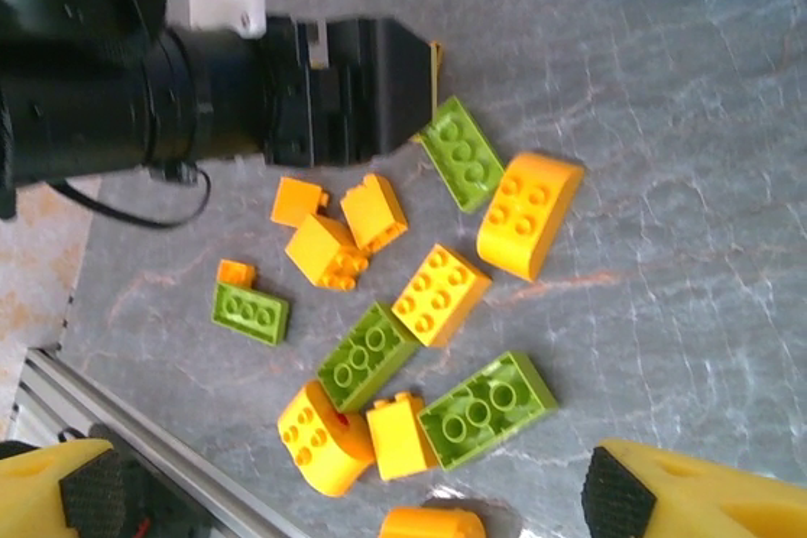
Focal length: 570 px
Considering the location of the orange lego at pixel (538,185), what displacement along the camera's left/right, up/down and forward/back would the green lego at pixel (470,169) need to reach it?
1) 3 cm right, 1 cm down and 4 cm back 2) 3 cm left, 1 cm down and 4 cm back

1)

Does a 7 cm forward stroke of the gripper leave the fingertips short of the green brick at pixel (506,395)?
1) No 2) Yes

2)

gripper close to the green brick at pixel (506,395): should it move right or left to line up?
1) left 2) right

2)

Assuming the green brick at pixel (506,395) stays put, should the orange lego at pixel (538,185) be carried down or up in the picture to reach it?
1) down 2) up

1)

